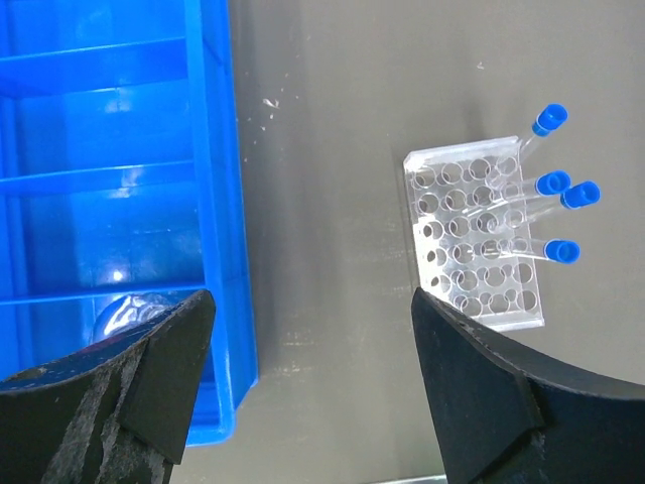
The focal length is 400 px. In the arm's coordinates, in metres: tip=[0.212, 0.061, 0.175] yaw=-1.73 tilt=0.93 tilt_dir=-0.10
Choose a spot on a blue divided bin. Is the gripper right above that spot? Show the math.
Blue divided bin: at (122, 187)
Where the gripper would land: (332, 283)
Offset right in the image ~ -0.170 m
Offset up in the image ~ 0.077 m
Image right, in the arm's axes = (cos(yaw), sin(yaw)) = (cos(-1.73), sin(-1.73)) = (-0.159, -0.987)
Image up, in the arm's axes = (-sin(yaw), cos(yaw)) = (0.987, -0.159)
Move = offset right * image right + offset up * image up = -0.170 * (-0.159, -0.987) + 0.077 * (0.987, -0.159) = (0.103, 0.156) m
New position = tip + move = (0.212, 0.061) + (0.103, 0.156) = (0.315, 0.217) m
Distance to move = sqrt(0.103**2 + 0.156**2) = 0.187 m
Lined up (within 0.02 m)? 0.187 >= 0.02, so no
